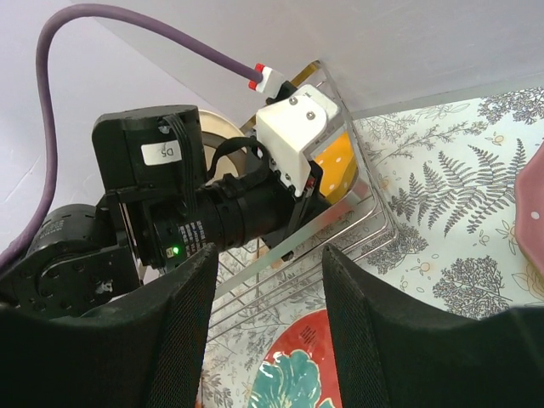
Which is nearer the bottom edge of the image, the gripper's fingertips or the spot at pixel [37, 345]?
The spot at pixel [37, 345] is closer to the bottom edge than the gripper's fingertips.
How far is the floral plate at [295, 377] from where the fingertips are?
Roughly 260 mm.
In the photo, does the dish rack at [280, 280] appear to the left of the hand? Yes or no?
No
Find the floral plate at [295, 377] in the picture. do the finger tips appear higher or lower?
The finger tips are higher in the picture.
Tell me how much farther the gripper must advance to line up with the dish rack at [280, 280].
Estimated 139 mm.
